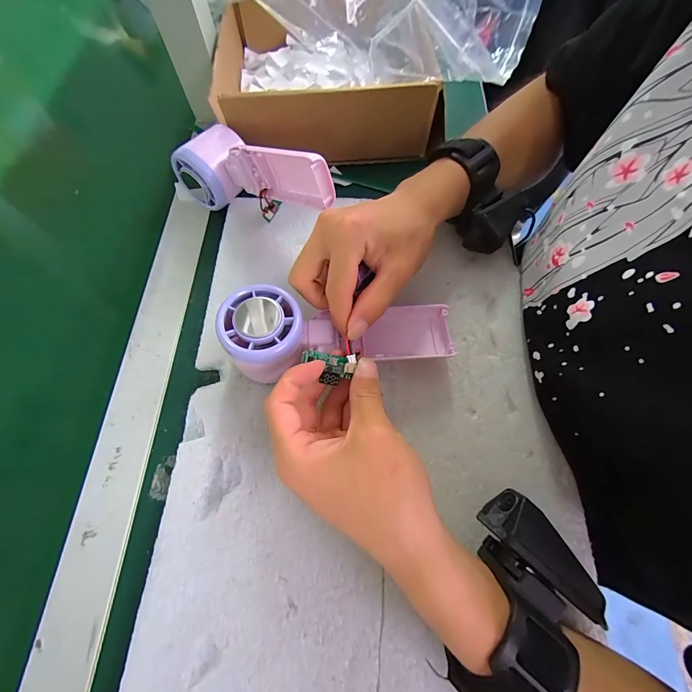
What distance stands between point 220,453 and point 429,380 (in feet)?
0.539

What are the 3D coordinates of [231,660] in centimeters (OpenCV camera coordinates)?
(-6.5, 18.1, 18.6)

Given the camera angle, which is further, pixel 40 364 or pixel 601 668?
pixel 40 364

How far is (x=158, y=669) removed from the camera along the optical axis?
0.601 feet

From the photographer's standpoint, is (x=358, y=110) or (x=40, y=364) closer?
(x=358, y=110)

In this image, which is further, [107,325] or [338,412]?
[107,325]

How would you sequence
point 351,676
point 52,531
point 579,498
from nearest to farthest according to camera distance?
point 351,676
point 579,498
point 52,531

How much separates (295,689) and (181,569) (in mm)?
94

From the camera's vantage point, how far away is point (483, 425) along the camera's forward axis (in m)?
0.239

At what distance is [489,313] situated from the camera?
0.273m

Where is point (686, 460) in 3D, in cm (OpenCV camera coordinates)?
(16.5, 5.5, 15.8)

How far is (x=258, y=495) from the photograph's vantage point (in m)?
0.222

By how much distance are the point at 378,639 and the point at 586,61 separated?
432 millimetres

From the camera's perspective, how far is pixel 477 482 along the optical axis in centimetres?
22.5

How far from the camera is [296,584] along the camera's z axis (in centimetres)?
20.2

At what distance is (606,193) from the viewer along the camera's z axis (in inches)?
7.95

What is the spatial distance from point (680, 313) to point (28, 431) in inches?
37.49

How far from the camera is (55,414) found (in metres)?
0.677

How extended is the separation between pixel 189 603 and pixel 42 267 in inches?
26.50

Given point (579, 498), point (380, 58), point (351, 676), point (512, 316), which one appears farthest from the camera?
point (380, 58)

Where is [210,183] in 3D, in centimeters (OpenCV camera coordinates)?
(-12.3, -14.8, 29.6)

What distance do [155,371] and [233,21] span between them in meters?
0.393

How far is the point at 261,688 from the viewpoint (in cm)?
18.2
